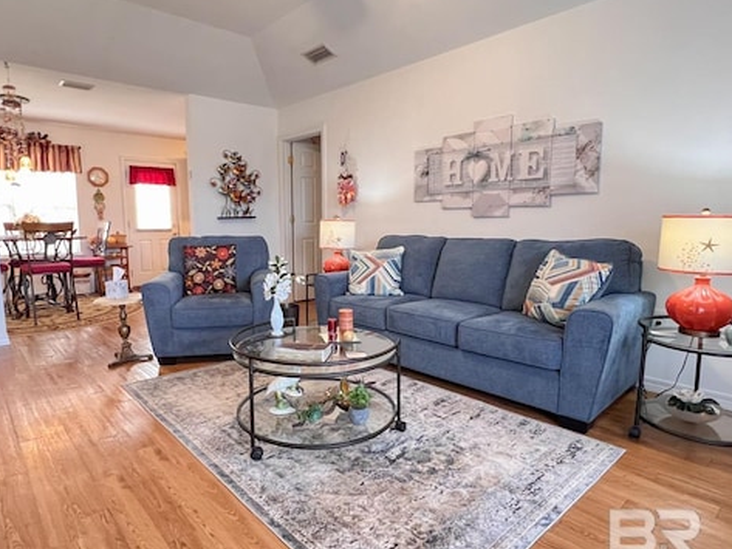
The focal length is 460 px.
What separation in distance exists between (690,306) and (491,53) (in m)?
2.31

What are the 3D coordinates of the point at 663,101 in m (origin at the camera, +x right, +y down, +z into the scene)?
(1.70, -1.00, 2.81)

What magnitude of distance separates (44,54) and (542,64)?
399 cm

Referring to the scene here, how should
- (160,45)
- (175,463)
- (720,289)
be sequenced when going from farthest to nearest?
(160,45), (720,289), (175,463)

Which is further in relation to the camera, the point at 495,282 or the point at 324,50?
the point at 324,50

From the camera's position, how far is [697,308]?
7.23ft

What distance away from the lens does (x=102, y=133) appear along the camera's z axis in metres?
6.45

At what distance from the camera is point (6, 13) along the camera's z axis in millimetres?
3210

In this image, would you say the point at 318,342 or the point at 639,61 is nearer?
the point at 318,342

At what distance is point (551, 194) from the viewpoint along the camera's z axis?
3316mm

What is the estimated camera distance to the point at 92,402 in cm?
254

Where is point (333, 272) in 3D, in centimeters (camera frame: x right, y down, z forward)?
(-28, -1, 379)

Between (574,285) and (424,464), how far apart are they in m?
1.30

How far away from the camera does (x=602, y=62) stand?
3.03m

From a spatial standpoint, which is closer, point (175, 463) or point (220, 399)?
point (175, 463)

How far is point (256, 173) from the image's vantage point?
17.5 feet

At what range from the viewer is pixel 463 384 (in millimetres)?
2800

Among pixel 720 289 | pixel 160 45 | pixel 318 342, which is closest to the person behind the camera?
pixel 318 342

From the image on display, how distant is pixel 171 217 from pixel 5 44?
3930 millimetres

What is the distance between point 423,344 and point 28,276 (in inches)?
170

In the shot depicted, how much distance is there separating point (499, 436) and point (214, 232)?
3884 mm

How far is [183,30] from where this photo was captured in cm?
397

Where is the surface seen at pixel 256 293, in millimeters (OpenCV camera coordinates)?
(-837, 140, 3379)
